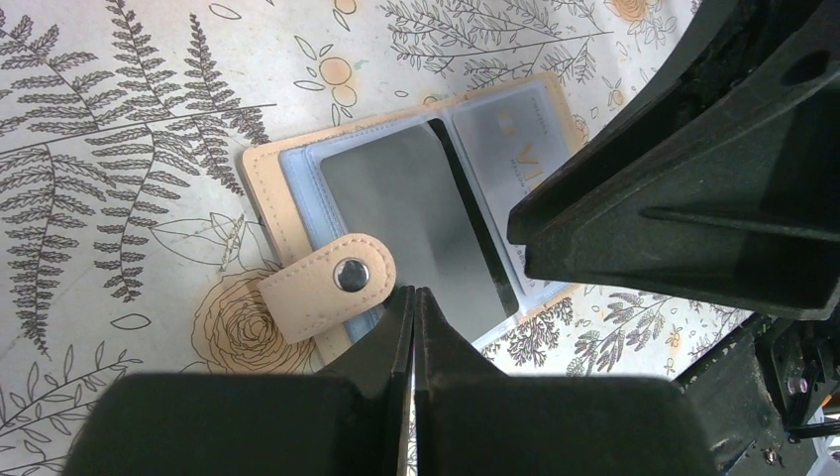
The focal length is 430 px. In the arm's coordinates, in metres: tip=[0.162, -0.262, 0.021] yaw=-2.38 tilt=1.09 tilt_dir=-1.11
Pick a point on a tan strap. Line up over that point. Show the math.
Tan strap: pixel (310, 304)
Spot straight below the gripper: (393, 296)
Gap right in the image: about -0.037 m
Gap up in the image: about -0.003 m
Image right, in the arm's axes = (cos(yaw), sin(yaw)) = (cos(-2.38), sin(-2.38)) = (-0.724, -0.690)
Image up, in the arm's axes = (-sin(yaw), cos(yaw)) = (0.690, -0.724)
Move = gap right * image right + gap up * image up = -0.037 * (-0.724, -0.690) + (-0.003) * (0.690, -0.724) = (0.025, 0.028) m
New position = tip + move = (0.162, -0.262) + (0.025, 0.028) = (0.187, -0.234) m
Distance to move = sqrt(0.025^2 + 0.028^2) = 0.038 m
Lined up to begin with (within 0.02 m)? 0.038 >= 0.02, so no
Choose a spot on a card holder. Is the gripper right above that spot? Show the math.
Card holder: pixel (412, 178)
Spot straight below the gripper: (393, 296)
Gap right in the image: about 0.005 m
Gap up in the image: about 0.046 m
Image right, in the arm's axes = (cos(yaw), sin(yaw)) = (cos(-2.38), sin(-2.38)) = (-0.724, -0.690)
Image up, in the arm's axes = (-sin(yaw), cos(yaw)) = (0.690, -0.724)
Move = gap right * image right + gap up * image up = 0.005 * (-0.724, -0.690) + 0.046 * (0.690, -0.724) = (0.028, -0.037) m
New position = tip + move = (0.162, -0.262) + (0.028, -0.037) = (0.190, -0.299) m
Distance to move = sqrt(0.028^2 + (-0.037)^2) = 0.046 m
Lined up (within 0.02 m)? 0.046 >= 0.02, so no
